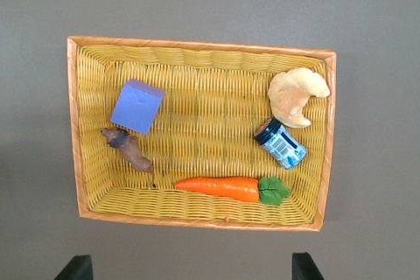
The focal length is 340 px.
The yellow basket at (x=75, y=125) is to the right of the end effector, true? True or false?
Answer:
false
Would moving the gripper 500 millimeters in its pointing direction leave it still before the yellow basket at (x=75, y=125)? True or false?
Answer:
false
